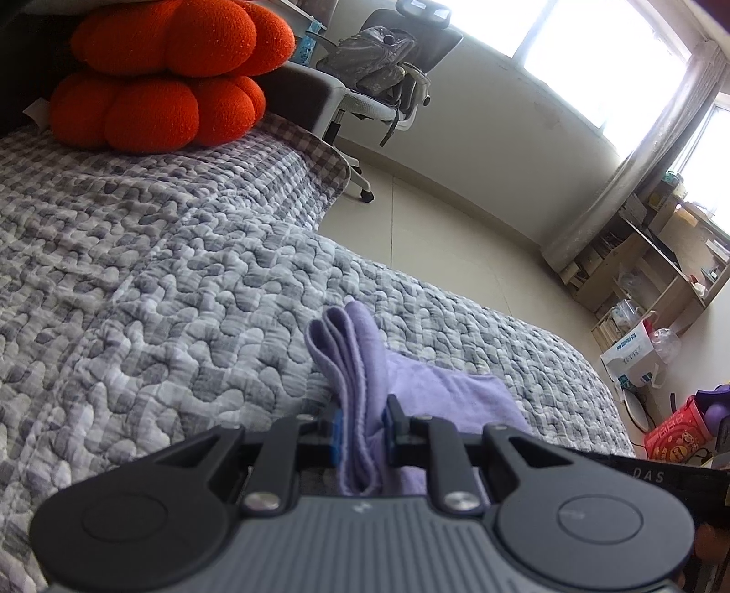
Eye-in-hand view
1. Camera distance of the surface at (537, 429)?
about 27.7 centimeters
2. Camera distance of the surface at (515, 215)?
about 211.9 centimeters
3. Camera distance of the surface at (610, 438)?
about 32.0 centimeters
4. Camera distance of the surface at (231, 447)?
about 8.0 centimeters
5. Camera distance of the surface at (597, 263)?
about 191.5 centimeters
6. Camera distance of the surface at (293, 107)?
about 56.1 centimeters
